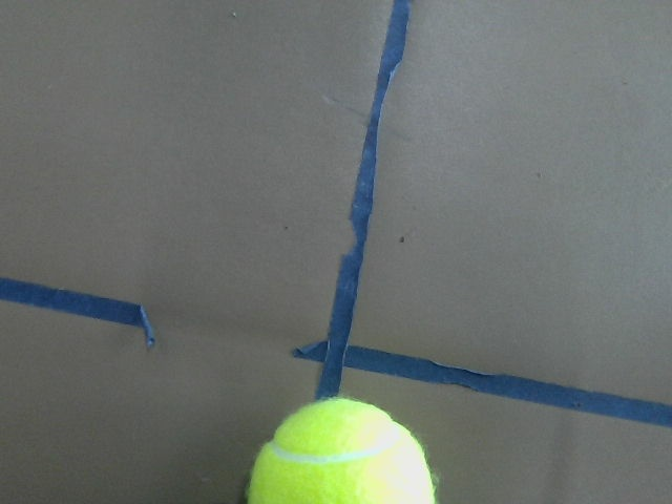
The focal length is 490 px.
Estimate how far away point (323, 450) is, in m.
0.165
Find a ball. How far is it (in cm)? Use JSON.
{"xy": [339, 452], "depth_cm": 16.4}
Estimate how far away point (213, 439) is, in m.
0.218
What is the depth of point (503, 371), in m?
0.225
